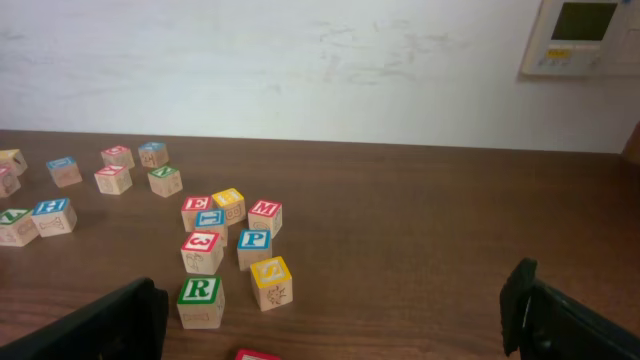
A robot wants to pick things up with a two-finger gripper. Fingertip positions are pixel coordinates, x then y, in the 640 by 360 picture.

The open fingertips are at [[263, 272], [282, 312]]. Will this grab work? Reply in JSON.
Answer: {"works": true}

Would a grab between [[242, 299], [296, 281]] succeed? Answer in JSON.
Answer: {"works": true}

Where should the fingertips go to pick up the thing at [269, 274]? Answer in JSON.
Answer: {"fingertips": [[242, 301], [297, 282]]}

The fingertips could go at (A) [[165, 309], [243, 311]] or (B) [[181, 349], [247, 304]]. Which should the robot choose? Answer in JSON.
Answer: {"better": "A", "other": "slips"}

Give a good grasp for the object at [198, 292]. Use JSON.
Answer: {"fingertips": [[173, 309], [235, 309]]}

